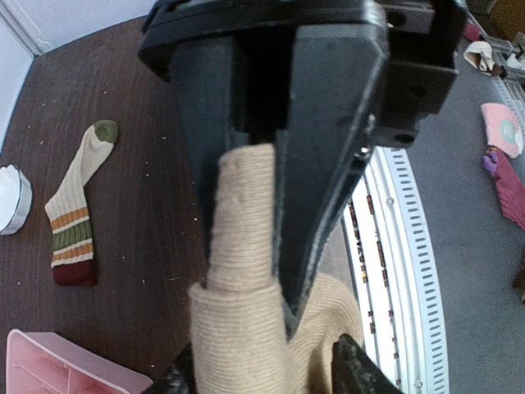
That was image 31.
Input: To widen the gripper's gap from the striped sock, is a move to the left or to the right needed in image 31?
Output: right
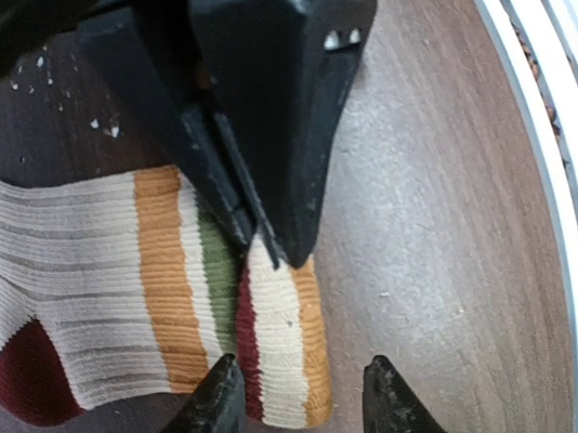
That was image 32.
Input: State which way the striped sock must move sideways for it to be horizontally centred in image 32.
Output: right
